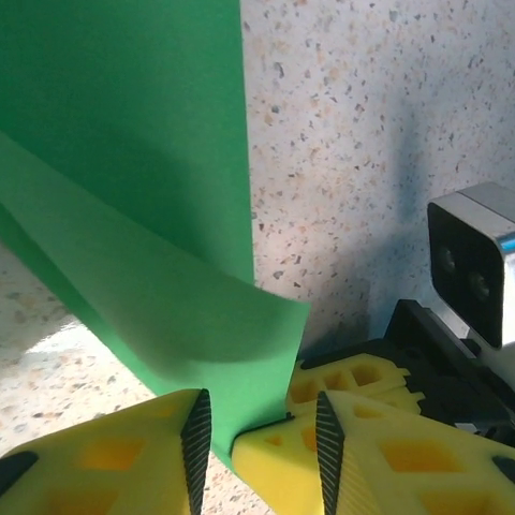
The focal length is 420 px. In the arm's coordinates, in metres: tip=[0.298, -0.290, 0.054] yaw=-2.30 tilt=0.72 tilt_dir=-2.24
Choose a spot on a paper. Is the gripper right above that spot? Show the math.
Paper: at (105, 168)
Where the gripper would land: (184, 341)
Gap right in the picture ≈ -0.011 m
Gap up in the picture ≈ 0.048 m
Picture right, in the arm's axes = (cos(yaw), sin(yaw)) = (cos(-2.30), sin(-2.30)) = (-0.666, -0.746)
Picture up, in the arm's axes = (-sin(yaw), cos(yaw)) = (0.746, -0.666)
Move = gap right × picture right + gap up × picture up = -0.011 × (-0.666, -0.746) + 0.048 × (0.746, -0.666) = (0.043, -0.024) m
New position = tip + move = (0.298, -0.290) + (0.043, -0.024) = (0.341, -0.314) m
Distance to move = √(0.043² + (-0.024)²) = 0.049 m
Lined up (within 0.02 m)? 0.049 ≥ 0.02, so no
